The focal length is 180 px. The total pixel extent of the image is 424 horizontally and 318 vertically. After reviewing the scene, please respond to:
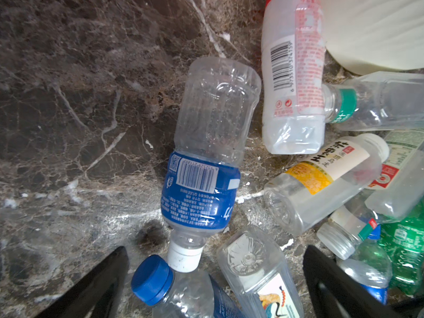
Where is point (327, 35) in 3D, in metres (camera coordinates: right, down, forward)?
(0.133, -0.132, 0.199)

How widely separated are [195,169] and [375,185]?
228 millimetres

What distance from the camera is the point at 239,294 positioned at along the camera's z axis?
6.45 inches

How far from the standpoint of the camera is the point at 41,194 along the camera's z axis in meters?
0.150

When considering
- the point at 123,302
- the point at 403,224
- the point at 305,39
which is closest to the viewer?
the point at 305,39

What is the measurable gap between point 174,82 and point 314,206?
0.173 metres

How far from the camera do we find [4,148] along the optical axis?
0.136 meters

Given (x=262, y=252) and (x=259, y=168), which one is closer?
(x=262, y=252)

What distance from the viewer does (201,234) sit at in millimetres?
138

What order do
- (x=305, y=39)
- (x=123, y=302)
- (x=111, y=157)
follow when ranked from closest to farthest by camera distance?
(x=305, y=39), (x=111, y=157), (x=123, y=302)

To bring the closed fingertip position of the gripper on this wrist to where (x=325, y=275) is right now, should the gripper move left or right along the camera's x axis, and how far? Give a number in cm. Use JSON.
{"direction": "right", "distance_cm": 4.8}

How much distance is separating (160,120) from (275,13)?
0.445 ft

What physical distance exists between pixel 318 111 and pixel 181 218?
5.37 inches

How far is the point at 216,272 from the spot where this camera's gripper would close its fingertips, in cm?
14.2

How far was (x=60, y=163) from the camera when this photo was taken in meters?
0.150

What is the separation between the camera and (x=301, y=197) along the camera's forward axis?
0.557 ft

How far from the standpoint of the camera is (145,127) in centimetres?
16.7

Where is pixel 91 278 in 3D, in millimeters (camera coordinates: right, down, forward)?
(-48, 44, 72)

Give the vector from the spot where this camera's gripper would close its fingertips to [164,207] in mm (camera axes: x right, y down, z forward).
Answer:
(-38, -13, 42)

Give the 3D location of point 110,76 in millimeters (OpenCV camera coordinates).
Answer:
(-86, -66, 152)

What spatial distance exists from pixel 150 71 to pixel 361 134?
0.252 metres

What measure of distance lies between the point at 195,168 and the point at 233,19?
14.9cm

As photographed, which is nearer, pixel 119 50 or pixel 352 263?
pixel 119 50

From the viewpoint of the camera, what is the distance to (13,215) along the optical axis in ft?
0.479

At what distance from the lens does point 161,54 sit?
16.1 centimetres

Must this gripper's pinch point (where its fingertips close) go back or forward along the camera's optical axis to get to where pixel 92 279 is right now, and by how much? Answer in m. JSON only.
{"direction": "back", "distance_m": 0.025}
